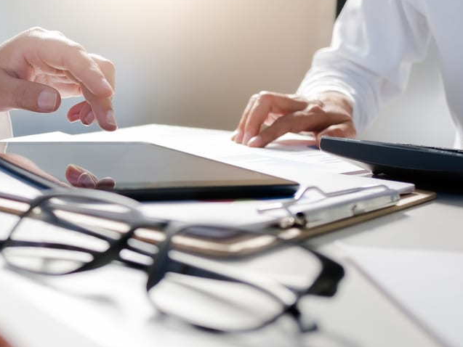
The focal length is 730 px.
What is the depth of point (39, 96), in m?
0.574
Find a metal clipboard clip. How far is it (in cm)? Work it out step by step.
Pixel: (330, 205)
Opposite edges: (259, 212), (399, 194)
Apparent size = √((399 - 259)² + (212 - 194)²) = 141 px
True size ≈ 7.2 cm
Distance from the camera = focal length × true size / apparent size = 730 × 7.2 / 141 = 37.3 cm
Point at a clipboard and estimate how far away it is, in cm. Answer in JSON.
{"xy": [22, 206], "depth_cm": 36.5}
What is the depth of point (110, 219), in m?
0.314
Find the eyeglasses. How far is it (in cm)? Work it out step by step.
Pixel: (171, 258)
Opposite edges: (15, 226), (332, 294)
Apparent size = √((332 - 15)² + (294 - 226)²) = 324 px
True size ≈ 13.4 cm
Distance from the camera = focal length × true size / apparent size = 730 × 13.4 / 324 = 30.2 cm
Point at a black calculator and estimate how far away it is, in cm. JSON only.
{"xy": [442, 165], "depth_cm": 45.4}
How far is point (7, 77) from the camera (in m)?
0.605
